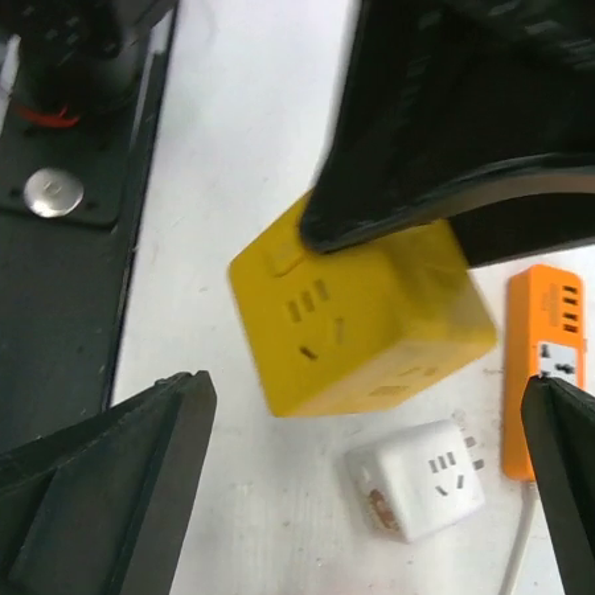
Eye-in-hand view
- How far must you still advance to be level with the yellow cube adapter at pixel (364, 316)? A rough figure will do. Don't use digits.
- Twenty millimetres.
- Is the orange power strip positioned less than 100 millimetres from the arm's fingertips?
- No.
